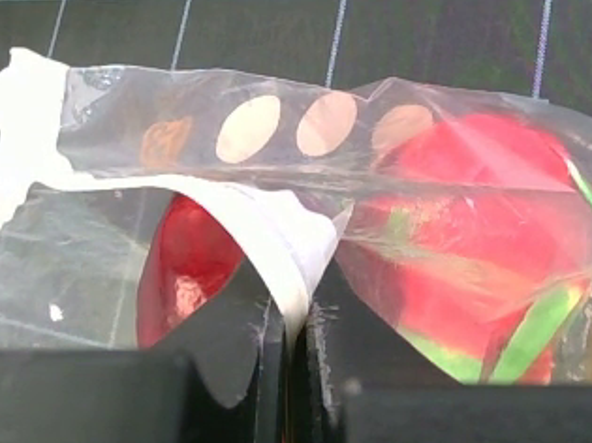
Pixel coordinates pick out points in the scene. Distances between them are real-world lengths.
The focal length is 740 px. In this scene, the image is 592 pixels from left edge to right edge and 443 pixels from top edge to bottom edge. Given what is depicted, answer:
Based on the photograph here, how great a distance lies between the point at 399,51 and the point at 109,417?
362mm

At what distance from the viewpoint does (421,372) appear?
8.1 cm

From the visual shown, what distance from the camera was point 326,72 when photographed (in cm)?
39.3

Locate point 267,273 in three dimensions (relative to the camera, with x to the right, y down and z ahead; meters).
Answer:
(-0.004, 0.008, 0.113)

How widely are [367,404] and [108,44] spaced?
46.2 centimetres

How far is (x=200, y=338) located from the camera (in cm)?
9.1

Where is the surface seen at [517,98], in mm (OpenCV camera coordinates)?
(105, -59, 344)

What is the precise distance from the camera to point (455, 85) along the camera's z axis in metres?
0.360

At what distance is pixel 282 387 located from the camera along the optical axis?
0.275 ft

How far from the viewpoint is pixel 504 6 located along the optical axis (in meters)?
0.356

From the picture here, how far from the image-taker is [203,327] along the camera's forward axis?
95 millimetres

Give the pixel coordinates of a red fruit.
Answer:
[489,214]

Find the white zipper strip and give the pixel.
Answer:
(29, 132)

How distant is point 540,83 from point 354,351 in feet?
0.947

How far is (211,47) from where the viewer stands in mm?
429
